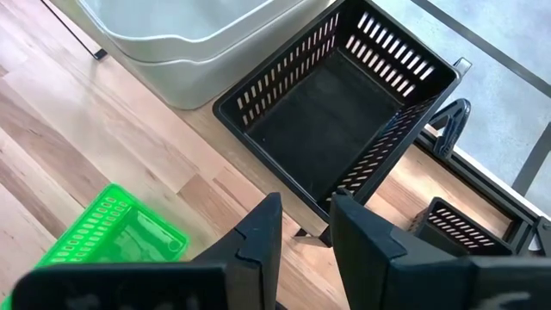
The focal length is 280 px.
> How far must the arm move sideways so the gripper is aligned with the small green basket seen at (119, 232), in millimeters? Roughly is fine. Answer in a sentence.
It's 212 mm to the left.
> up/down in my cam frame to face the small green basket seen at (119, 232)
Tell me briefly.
Looks like down.
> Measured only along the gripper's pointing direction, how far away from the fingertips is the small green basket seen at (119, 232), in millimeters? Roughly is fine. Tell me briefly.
195 mm more.
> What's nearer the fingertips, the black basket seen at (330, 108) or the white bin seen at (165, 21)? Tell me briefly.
Looks like the black basket.
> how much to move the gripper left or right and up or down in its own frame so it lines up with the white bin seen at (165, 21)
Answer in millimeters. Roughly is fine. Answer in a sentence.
Move the gripper 119 mm to the left and 83 mm up.
